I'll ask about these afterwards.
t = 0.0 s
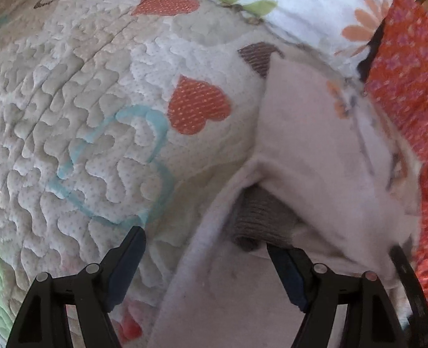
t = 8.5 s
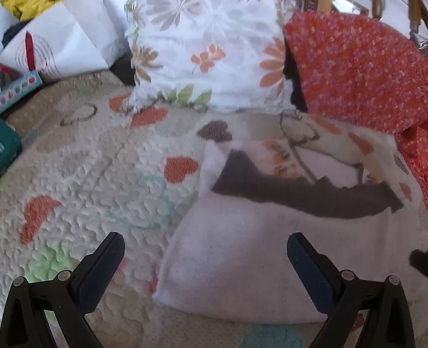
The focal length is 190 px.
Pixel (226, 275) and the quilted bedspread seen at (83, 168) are 11 inches apart.
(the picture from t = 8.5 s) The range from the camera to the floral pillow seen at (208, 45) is 15 inches.
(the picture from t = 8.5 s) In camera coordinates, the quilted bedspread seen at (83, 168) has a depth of 11 inches.
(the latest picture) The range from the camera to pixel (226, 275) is 6 inches.
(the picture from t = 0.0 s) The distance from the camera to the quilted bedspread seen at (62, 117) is 5 inches.
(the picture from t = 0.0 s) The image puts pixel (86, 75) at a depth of 5 inches.
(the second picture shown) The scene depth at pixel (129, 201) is 10 inches.
